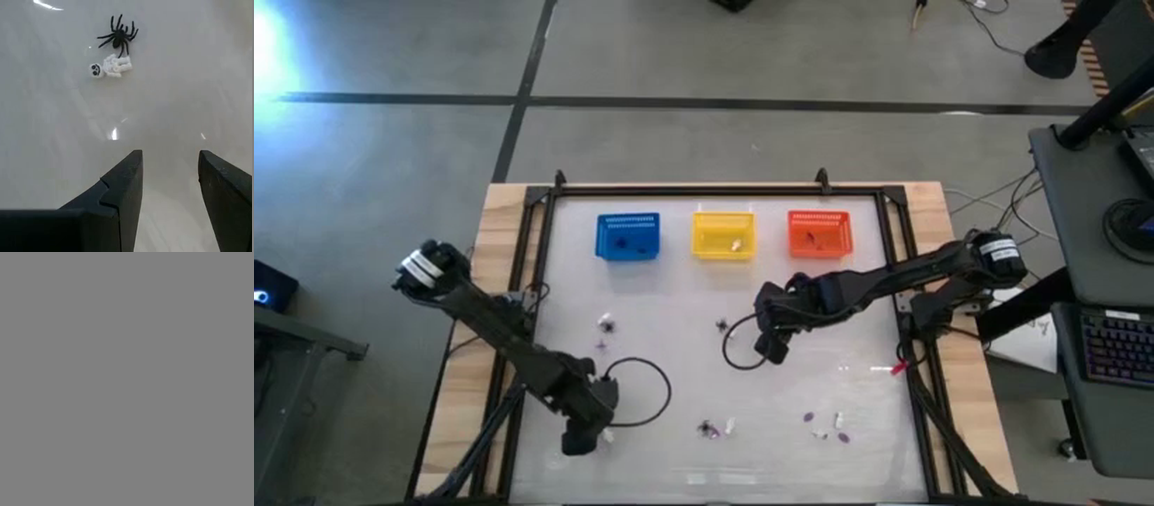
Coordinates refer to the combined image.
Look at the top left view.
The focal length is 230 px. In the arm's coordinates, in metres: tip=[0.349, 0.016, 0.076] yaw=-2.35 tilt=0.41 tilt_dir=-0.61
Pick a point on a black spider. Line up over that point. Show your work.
Black spider: pixel (117, 32)
Where the gripper would land: (175, 152)
Offset right in the picture ~ -0.047 m
Offset up in the picture ~ 0.101 m
Picture right, in the arm's axes = (cos(yaw), sin(yaw)) = (cos(-2.35), sin(-2.35)) = (-0.703, -0.711)
Picture up, in the arm's axes = (-sin(yaw), cos(yaw)) = (0.711, -0.703)
Move = offset right * picture right + offset up * picture up = -0.047 * (-0.703, -0.711) + 0.101 * (0.711, -0.703) = (0.105, -0.038) m
New position = tip + move = (0.349, 0.016) + (0.105, -0.038) = (0.454, -0.022) m
Distance to move = sqrt(0.105**2 + (-0.038)**2) = 0.112 m
Lined up already (within 0.02 m)? 0.112 >= 0.02, so no
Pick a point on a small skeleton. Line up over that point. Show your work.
Small skeleton: pixel (110, 67)
Where the gripper would land: (175, 152)
Offset right in the picture ~ -0.051 m
Offset up in the picture ~ 0.069 m
Picture right, in the arm's axes = (cos(yaw), sin(yaw)) = (cos(-2.35), sin(-2.35)) = (-0.703, -0.711)
Picture up, in the arm's axes = (-sin(yaw), cos(yaw)) = (0.711, -0.703)
Move = offset right * picture right + offset up * picture up = -0.051 * (-0.703, -0.711) + 0.069 * (0.711, -0.703) = (0.085, -0.012) m
New position = tip + move = (0.349, 0.016) + (0.085, -0.012) = (0.434, 0.004) m
Distance to move = sqrt(0.085**2 + (-0.012)**2) = 0.086 m
Lined up already (within 0.02 m)? 0.086 >= 0.02, so no
